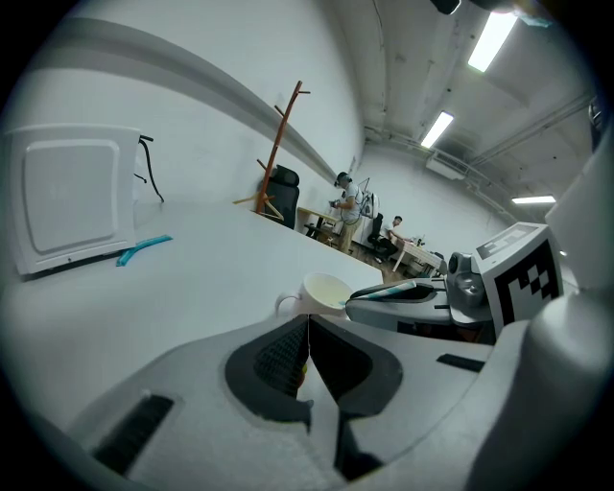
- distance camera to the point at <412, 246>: 271.0 centimetres
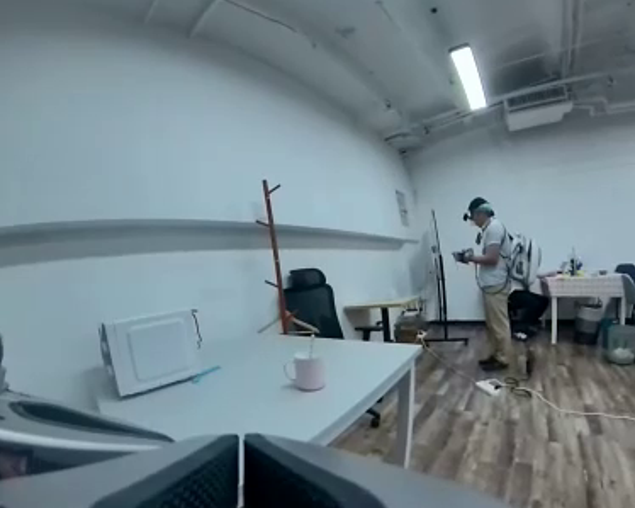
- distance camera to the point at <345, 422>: 50.2 centimetres
